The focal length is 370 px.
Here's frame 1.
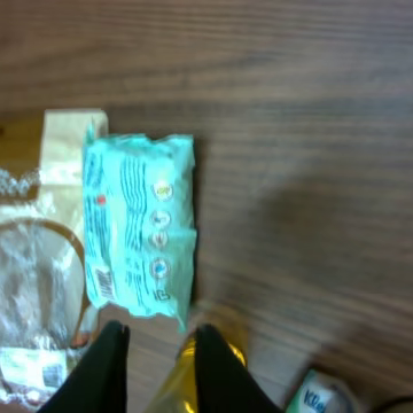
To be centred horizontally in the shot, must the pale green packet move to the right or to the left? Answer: right
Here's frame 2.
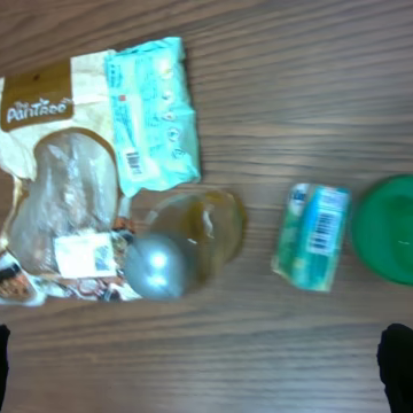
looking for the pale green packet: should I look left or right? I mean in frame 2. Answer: right
